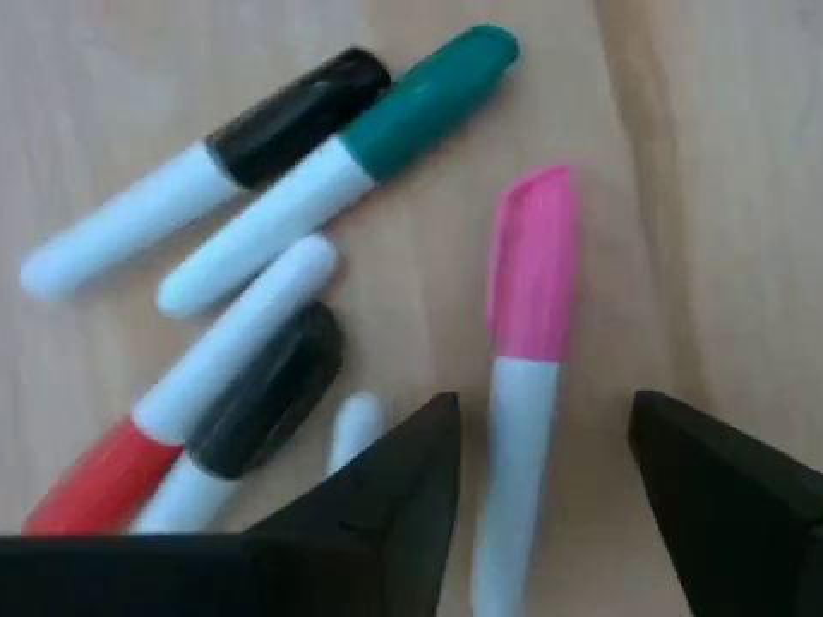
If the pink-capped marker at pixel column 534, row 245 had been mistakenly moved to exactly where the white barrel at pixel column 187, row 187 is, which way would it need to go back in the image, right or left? right
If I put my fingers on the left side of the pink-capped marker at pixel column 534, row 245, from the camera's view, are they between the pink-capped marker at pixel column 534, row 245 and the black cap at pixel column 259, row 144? yes
